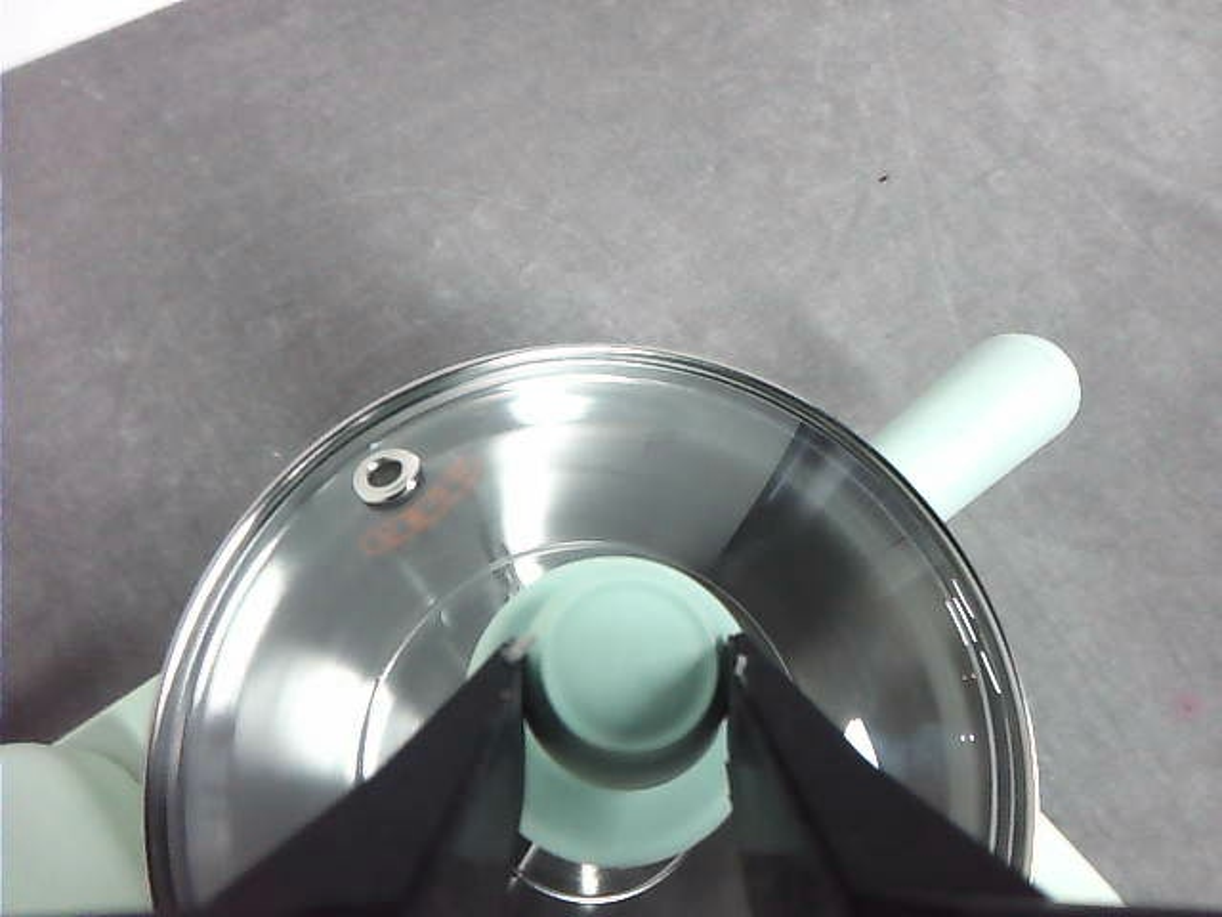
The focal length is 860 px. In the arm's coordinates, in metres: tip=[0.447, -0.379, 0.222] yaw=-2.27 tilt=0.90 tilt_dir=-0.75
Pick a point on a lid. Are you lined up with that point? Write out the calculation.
Lid: at (337, 619)
Spot straight below the gripper: (632, 667)
Offset right in the picture ≈ -0.057 m
Offset up in the picture ≈ 0.026 m
Picture right, in the arm's axes = (cos(yaw), sin(yaw)) = (cos(-2.27), sin(-2.27)) = (-0.644, -0.765)
Picture up, in the arm's axes = (-sin(yaw), cos(yaw)) = (0.765, -0.644)
Move = offset right × picture right + offset up × picture up = -0.057 × (-0.644, -0.765) + 0.026 × (0.765, -0.644) = (0.057, 0.027) m
Target = tip + move = (0.447, -0.379) + (0.057, 0.027) = (0.504, -0.352) m
Distance to move = √(0.057² + 0.027²) = 0.063 m
Lined up (within 0.02 m)? 0.063 ≥ 0.02, so no
